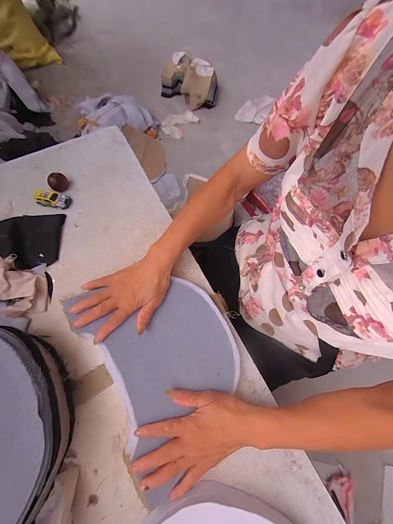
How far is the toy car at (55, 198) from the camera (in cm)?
43.5
